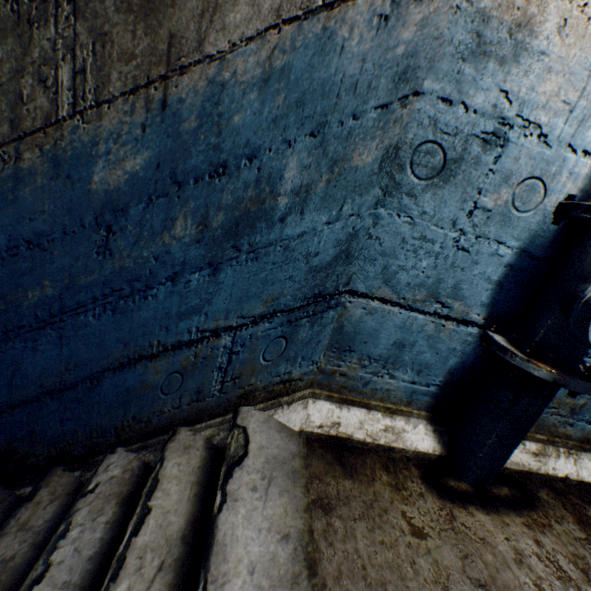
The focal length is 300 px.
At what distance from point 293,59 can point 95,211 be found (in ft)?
2.47

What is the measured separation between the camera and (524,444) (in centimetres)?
138

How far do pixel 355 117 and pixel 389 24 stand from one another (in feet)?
0.76

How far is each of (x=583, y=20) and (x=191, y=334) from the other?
5.02 ft

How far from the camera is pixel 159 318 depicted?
1.09 m

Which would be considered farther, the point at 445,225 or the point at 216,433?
the point at 216,433

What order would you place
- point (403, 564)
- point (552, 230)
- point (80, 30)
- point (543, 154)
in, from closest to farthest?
point (80, 30), point (403, 564), point (543, 154), point (552, 230)

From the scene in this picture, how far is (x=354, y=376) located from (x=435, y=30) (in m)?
1.15

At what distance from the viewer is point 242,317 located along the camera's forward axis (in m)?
1.10

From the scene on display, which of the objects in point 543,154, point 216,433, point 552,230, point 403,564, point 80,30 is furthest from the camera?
point 216,433

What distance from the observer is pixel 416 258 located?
105 cm

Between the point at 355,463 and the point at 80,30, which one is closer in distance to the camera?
the point at 80,30

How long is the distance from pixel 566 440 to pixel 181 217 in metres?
1.98

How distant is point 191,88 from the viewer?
83 cm

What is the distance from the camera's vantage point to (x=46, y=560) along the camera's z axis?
0.92 meters

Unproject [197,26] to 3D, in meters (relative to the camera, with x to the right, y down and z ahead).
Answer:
(-0.26, -0.72, 0.79)

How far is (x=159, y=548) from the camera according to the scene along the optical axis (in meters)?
0.88

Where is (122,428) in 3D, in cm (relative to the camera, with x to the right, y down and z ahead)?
(-75, 58, 127)

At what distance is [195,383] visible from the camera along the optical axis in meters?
1.20

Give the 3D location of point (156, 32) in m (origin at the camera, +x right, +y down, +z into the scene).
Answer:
(-0.37, -0.70, 0.79)

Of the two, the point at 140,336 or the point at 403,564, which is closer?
the point at 403,564

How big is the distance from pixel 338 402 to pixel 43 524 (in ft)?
4.03

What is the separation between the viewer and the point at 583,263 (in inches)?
37.2
